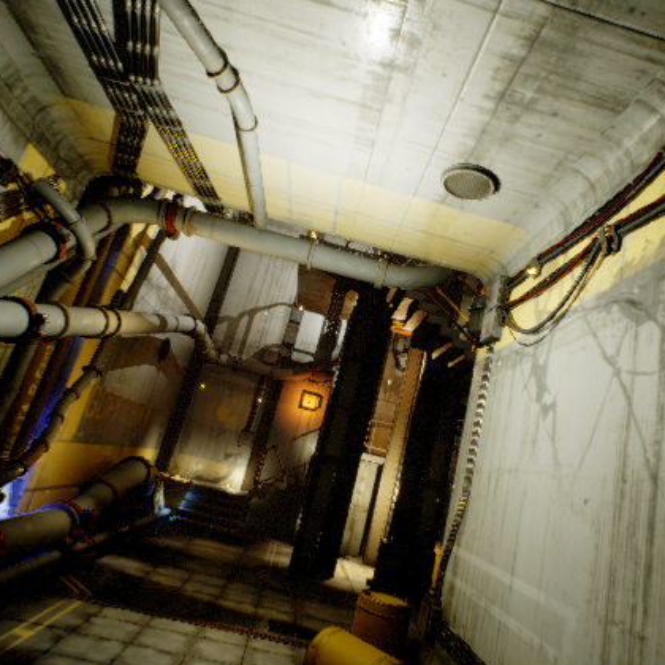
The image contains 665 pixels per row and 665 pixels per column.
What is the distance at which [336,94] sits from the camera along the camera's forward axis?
633 cm

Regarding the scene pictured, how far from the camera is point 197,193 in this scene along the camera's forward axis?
969cm

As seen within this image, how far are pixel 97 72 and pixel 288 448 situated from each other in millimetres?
16078

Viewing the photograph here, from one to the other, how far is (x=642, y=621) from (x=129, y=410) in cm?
1474

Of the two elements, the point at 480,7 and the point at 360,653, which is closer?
the point at 480,7

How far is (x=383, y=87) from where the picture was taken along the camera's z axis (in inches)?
236

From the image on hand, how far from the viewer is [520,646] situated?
17.8 ft

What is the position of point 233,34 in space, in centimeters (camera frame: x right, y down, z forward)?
(-111, -342, 588)

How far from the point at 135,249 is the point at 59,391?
152 inches

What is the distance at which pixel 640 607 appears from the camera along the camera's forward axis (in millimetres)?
3798

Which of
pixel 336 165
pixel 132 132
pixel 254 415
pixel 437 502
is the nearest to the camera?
pixel 336 165

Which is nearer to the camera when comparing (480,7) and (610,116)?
(480,7)

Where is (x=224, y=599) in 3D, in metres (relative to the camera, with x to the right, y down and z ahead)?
(-2.01, 5.05, 9.82)

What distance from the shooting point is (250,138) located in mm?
7312

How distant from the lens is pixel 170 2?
5.37 metres

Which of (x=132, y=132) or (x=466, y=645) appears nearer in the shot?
(x=466, y=645)

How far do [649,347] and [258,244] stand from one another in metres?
7.58

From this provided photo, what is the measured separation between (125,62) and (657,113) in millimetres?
6515

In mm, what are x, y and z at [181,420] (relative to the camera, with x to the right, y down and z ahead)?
(-5911, 3477, 20659)

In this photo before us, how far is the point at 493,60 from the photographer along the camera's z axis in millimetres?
5188

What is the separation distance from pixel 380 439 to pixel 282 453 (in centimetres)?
407

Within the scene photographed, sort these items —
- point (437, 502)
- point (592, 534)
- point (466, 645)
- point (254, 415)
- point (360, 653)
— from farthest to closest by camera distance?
point (254, 415), point (437, 502), point (466, 645), point (360, 653), point (592, 534)

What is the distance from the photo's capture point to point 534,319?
737 centimetres
